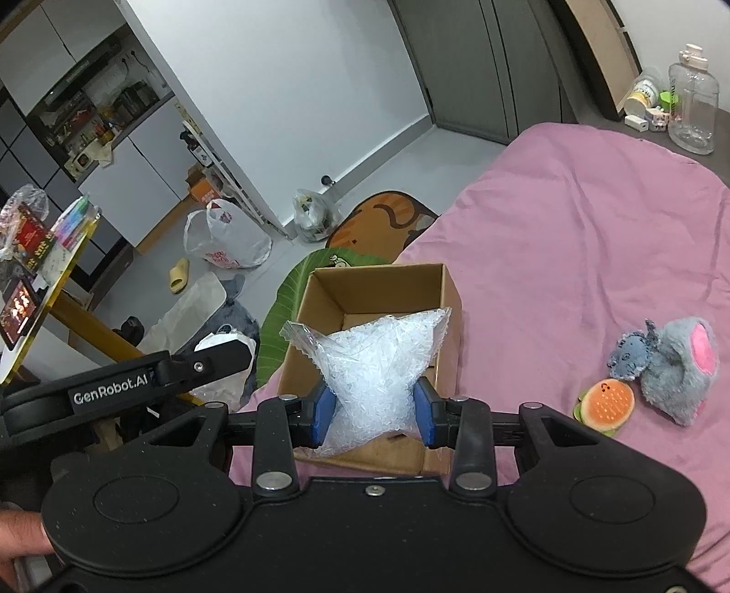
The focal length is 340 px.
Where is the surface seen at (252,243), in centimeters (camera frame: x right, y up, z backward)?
(-49.5, 23.4, -129.9)

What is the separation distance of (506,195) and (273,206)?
103.6cm

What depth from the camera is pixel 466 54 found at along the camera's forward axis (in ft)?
3.44

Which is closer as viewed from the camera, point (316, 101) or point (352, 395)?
point (352, 395)

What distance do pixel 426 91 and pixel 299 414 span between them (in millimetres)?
1681

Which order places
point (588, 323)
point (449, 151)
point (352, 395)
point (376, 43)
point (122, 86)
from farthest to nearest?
point (122, 86) > point (449, 151) > point (376, 43) > point (588, 323) > point (352, 395)

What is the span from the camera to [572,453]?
60mm

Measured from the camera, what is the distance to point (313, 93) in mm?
1117

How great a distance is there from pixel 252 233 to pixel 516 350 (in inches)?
46.63

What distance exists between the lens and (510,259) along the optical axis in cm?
41.1

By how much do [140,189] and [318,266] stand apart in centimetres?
158.2

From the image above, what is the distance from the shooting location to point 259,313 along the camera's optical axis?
121.3 cm

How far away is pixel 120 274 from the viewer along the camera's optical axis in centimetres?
205.5

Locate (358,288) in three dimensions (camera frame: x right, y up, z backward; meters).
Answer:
(-0.020, 0.015, -0.389)

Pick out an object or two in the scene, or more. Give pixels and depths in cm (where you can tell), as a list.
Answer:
- grey plush toy [671,365]
- bed [570,228]: 39.2 cm
- small burger-shaped toy [605,404]: 25.4 cm

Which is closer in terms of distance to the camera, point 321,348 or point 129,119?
point 321,348

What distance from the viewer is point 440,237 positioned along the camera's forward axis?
0.47 metres

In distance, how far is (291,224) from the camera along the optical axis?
1.34 meters
